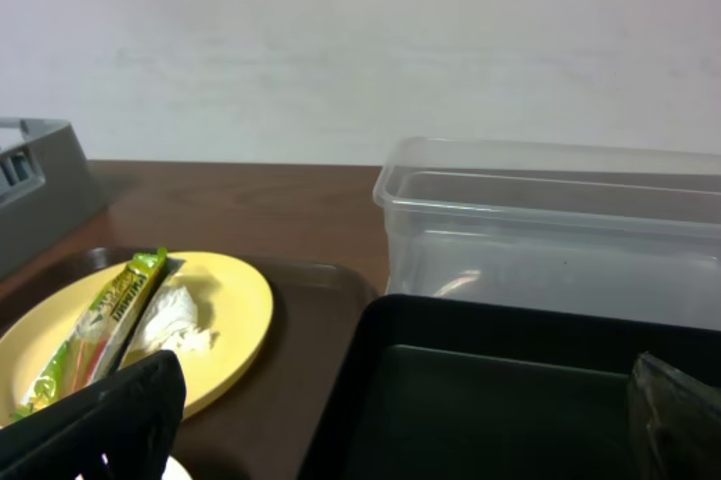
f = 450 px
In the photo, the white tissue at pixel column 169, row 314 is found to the left of the gripper.
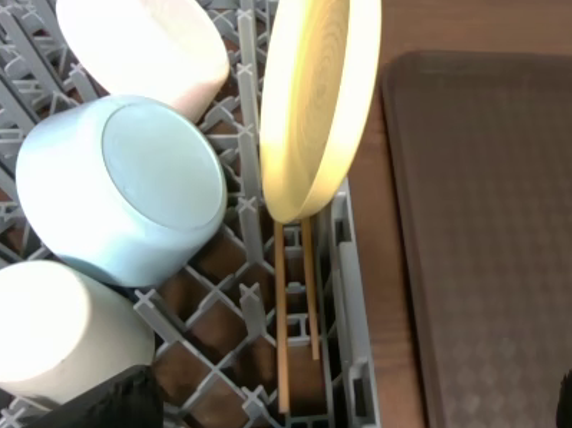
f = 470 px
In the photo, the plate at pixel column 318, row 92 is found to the left of the gripper.
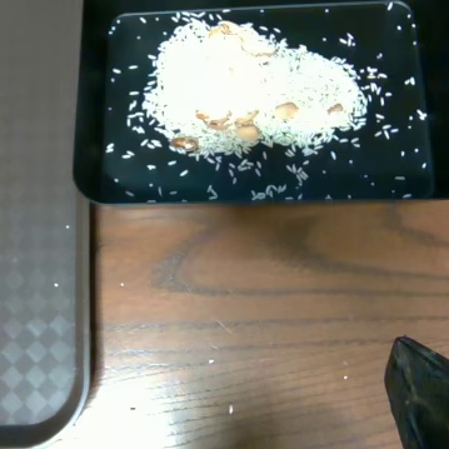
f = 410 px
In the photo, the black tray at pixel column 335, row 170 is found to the right of the gripper.
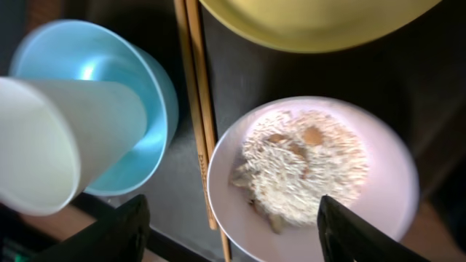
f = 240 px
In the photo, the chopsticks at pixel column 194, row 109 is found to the left of the gripper.
